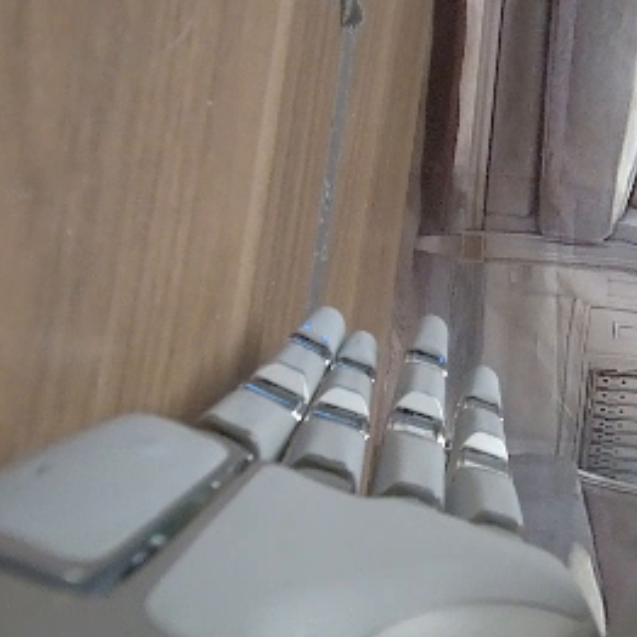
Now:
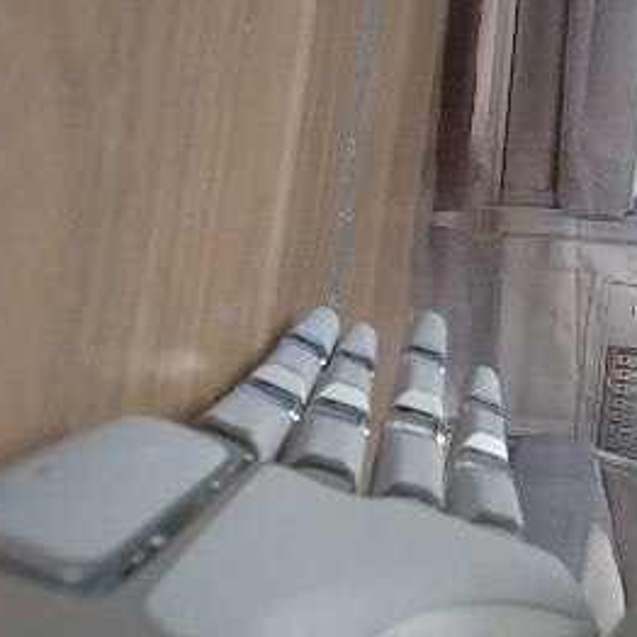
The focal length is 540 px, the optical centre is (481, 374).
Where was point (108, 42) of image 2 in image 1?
[68, 145]
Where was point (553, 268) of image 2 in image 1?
[534, 292]
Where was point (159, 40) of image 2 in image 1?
[119, 132]
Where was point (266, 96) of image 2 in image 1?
[231, 160]
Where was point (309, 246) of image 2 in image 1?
[280, 289]
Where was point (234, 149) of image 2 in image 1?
[197, 214]
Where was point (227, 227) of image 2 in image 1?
[190, 285]
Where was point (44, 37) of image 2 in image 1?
[7, 153]
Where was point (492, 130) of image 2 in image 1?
[474, 158]
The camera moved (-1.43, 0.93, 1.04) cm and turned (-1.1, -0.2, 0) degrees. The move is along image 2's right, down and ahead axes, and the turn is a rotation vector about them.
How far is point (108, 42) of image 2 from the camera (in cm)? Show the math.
Match in image 1: (68, 145)
Lens distortion: small, but non-square pixels can throw off triangulation
Depth ≈ 8.8 cm
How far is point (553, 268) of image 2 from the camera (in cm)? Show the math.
Match in image 1: (534, 292)
Lens distortion: small, but non-square pixels can throw off triangulation
Depth ≈ 51.2 cm
